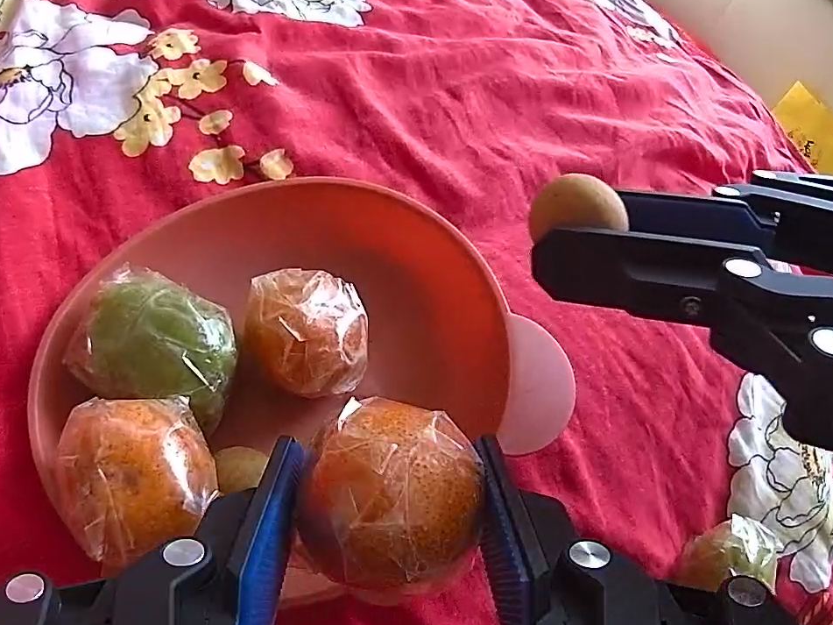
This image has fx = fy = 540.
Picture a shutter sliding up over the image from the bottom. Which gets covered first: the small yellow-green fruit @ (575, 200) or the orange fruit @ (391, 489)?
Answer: the orange fruit
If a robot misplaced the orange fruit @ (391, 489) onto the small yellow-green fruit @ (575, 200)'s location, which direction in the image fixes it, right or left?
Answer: left
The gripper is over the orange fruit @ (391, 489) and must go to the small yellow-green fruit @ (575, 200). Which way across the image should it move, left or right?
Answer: right
